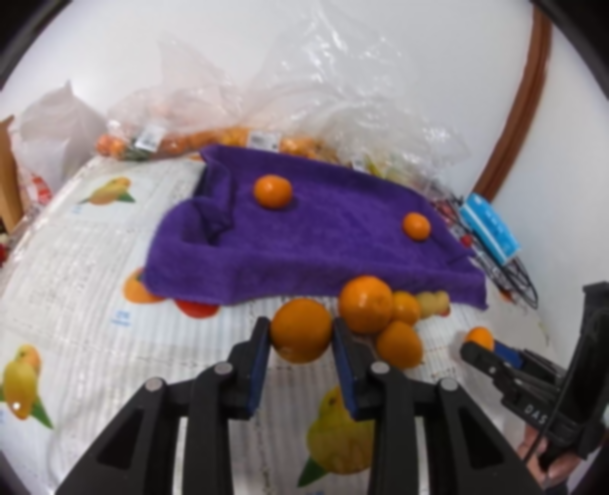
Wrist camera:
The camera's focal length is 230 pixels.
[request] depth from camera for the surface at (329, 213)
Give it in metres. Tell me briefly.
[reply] Depth: 0.281 metres.
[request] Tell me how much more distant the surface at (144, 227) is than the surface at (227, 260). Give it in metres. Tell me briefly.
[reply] It's 0.042 metres deeper.
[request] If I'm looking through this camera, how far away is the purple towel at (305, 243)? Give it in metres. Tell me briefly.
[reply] 0.228 metres, roughly.
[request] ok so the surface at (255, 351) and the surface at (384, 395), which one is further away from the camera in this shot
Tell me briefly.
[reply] The more distant is the surface at (255, 351).
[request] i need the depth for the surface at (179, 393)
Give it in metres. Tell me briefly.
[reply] Depth: 0.066 metres.
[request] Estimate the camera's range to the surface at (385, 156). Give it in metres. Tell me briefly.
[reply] 0.336 metres or so.
